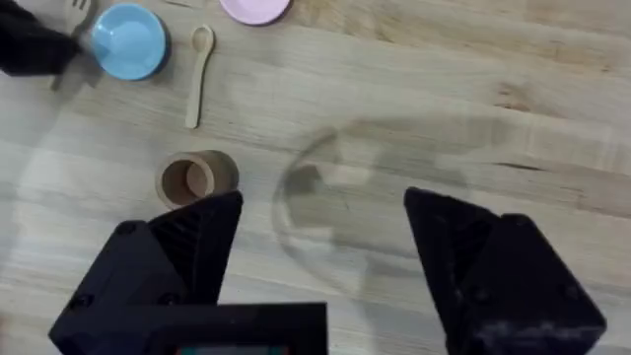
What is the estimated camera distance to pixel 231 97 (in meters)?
0.391

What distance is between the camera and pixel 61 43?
32.7cm

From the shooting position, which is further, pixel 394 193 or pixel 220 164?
pixel 394 193

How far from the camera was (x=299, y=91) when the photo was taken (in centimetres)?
38.7

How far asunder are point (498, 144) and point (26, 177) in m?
0.525

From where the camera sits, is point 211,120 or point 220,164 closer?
point 220,164

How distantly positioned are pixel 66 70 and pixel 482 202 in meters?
0.477

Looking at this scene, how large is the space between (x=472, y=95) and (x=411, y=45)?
0.272 ft

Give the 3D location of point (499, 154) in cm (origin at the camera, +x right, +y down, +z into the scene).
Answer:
(19.2, -1.9, 38.4)

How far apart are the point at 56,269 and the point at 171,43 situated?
291 millimetres

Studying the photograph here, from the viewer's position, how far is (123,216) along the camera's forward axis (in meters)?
0.407

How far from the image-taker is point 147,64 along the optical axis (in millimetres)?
383

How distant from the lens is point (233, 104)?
391mm

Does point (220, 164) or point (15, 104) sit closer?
point (220, 164)

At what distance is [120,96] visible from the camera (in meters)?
0.396

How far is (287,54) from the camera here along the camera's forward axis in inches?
15.14

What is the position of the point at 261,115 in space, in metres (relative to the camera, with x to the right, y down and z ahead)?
(-0.063, -0.061, 0.391)
